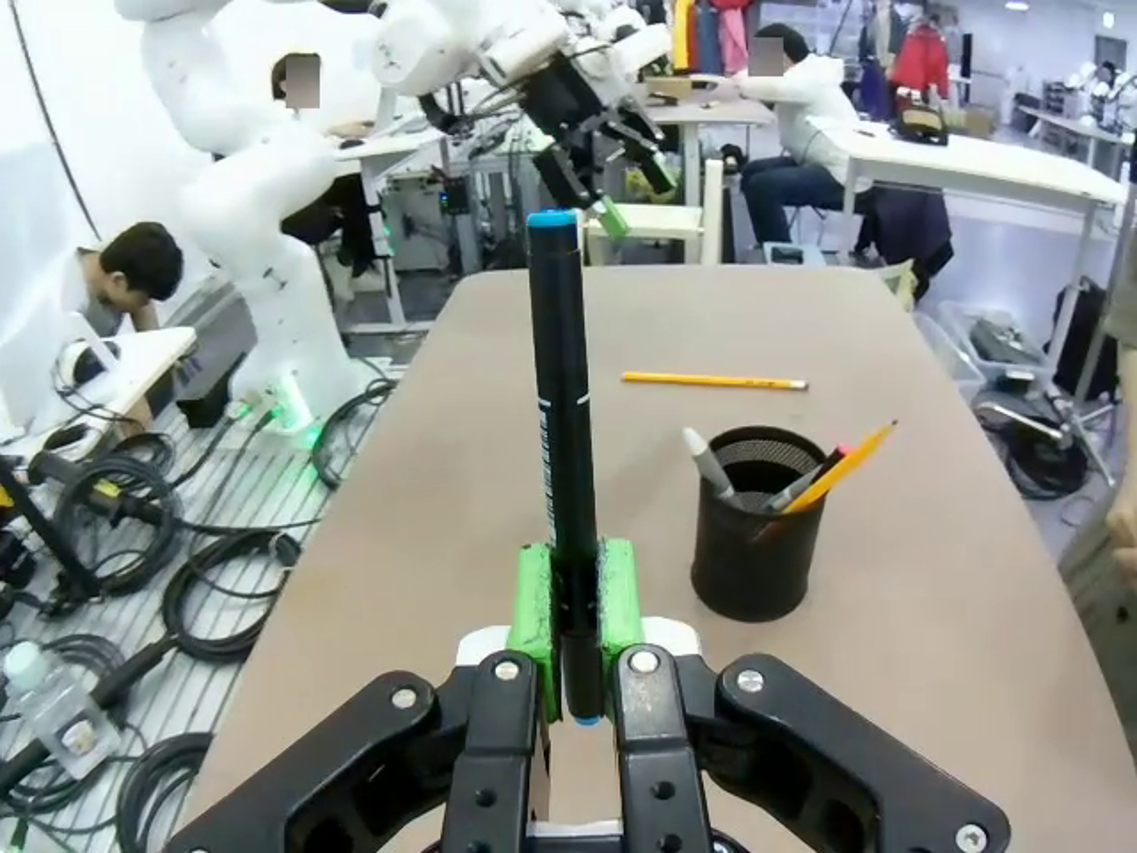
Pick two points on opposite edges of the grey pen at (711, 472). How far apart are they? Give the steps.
True span ≈ 5.2 cm
Opposite edges: (685, 428), (732, 506)
Apparent span = √((732 - 685)² + (506 - 428)²) = 91 px
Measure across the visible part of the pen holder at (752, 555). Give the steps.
True span ≈ 12.4 cm
Opposite edges: (749, 620), (768, 427)
Apparent span = √((768 - 749)² + (620 - 427)²) = 194 px
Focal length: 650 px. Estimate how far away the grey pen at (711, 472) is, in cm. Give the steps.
Distance from the camera = focal length × true span / apparent span = 650 × 5.2 / 91 = 37.1 cm
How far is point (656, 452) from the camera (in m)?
0.54
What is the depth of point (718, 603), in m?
0.40
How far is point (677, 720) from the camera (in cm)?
9.1
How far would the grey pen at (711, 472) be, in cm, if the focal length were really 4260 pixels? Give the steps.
Distance from the camera = focal length × true span / apparent span = 4260 × 5.2 / 91 = 243.4 cm
